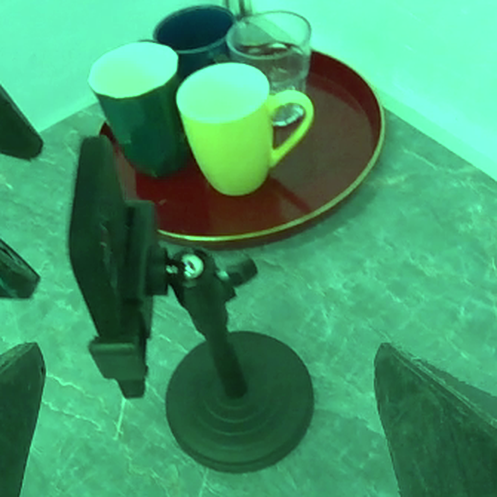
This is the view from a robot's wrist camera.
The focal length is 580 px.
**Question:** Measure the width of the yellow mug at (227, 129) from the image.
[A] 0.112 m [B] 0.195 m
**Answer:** [A] 0.112 m

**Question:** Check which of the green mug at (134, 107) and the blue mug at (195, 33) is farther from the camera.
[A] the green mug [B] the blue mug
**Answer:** [B] the blue mug

